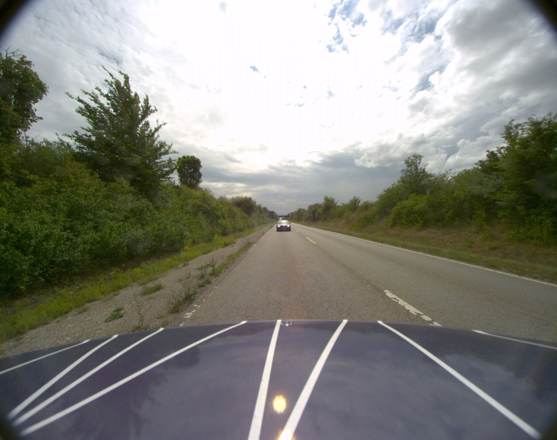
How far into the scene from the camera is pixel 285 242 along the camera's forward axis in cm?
1346

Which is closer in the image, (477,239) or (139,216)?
(139,216)

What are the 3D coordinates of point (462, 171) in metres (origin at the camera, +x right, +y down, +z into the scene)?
(14.11, -3.88, 15.13)

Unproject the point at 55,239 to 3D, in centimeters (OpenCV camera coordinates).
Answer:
(-554, 43, 484)

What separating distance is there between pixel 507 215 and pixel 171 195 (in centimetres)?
2040

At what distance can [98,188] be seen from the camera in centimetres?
827

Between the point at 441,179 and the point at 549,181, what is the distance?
10.3 m

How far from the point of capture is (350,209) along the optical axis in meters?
36.6

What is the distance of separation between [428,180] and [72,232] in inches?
944

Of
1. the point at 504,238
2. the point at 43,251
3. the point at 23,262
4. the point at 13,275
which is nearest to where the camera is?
the point at 13,275

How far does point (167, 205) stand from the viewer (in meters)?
14.0

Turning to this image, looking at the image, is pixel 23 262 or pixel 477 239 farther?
pixel 477 239

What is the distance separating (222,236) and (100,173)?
942 centimetres

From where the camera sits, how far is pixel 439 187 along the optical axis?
592 inches

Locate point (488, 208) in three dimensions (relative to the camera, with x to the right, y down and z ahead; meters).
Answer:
(12.58, -0.85, 11.76)

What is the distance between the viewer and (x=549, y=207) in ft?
27.0

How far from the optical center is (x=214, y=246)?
42.7ft

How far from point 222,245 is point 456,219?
1548 centimetres

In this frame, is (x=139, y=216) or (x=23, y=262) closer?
(x=23, y=262)

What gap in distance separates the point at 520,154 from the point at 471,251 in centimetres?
460

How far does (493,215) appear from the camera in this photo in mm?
11019

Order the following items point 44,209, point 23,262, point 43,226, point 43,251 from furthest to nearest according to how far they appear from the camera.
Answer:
point 44,209, point 43,226, point 43,251, point 23,262

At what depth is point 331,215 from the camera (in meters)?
42.8
